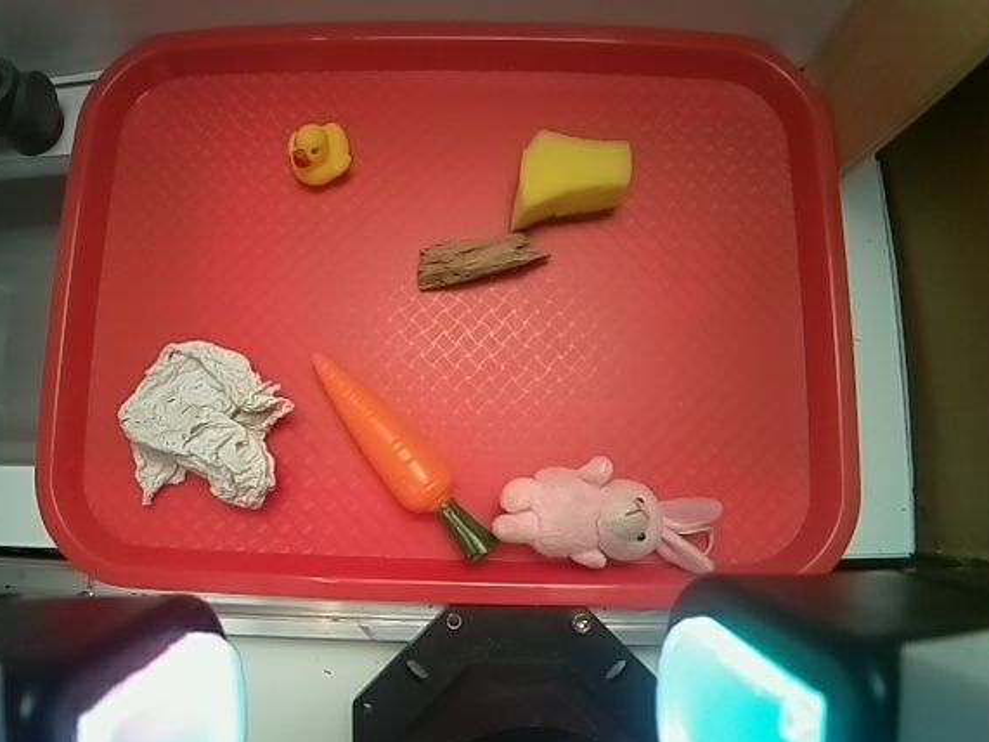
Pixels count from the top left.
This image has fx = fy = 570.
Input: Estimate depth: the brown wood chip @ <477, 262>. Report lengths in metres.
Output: 0.29 metres.
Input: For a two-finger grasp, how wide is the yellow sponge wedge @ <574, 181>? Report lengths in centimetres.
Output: Maybe 5 centimetres.
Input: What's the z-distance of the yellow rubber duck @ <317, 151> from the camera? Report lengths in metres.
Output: That's 0.29 metres.
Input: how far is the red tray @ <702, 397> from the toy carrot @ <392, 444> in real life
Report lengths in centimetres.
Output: Approximately 16 centimetres.
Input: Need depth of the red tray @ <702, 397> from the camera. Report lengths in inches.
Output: It's roughly 11 inches from the lens.
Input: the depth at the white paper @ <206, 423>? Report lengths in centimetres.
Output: The camera is 27 centimetres from the white paper @ <206, 423>.
